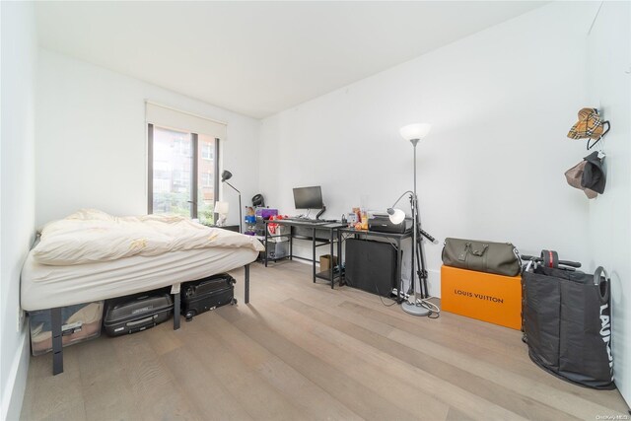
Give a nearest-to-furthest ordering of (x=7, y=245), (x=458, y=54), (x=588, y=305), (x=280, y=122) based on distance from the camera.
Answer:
(x=7, y=245) < (x=588, y=305) < (x=458, y=54) < (x=280, y=122)

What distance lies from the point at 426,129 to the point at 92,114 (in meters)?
3.94

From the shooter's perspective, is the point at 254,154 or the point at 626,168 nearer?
the point at 626,168

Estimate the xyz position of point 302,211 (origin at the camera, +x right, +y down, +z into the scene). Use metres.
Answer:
(-0.23, 0.02, 4.01)

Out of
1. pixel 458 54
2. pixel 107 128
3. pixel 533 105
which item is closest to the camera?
pixel 533 105

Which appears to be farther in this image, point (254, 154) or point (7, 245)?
point (254, 154)

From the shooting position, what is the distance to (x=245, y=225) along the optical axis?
4.45 metres

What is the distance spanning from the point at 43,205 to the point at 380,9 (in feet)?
13.2

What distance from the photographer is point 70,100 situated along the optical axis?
2742 mm

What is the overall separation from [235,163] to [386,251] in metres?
3.22

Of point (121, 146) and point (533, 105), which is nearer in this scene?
point (533, 105)

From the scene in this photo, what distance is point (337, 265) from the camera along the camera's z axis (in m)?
3.11

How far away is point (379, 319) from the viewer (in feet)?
6.66

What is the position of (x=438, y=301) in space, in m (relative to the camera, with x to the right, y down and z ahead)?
(1.29, 0.95, 2.42)

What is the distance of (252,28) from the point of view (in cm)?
223

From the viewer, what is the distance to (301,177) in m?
4.00

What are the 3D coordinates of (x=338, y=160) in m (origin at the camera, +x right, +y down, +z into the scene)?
(0.35, -0.76, 3.47)

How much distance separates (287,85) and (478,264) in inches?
126

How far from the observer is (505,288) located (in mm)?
1890

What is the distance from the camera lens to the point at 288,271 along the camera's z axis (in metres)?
3.42

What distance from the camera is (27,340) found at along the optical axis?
1433 millimetres

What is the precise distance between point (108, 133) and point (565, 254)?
506 cm

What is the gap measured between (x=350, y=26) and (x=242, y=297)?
2.94m
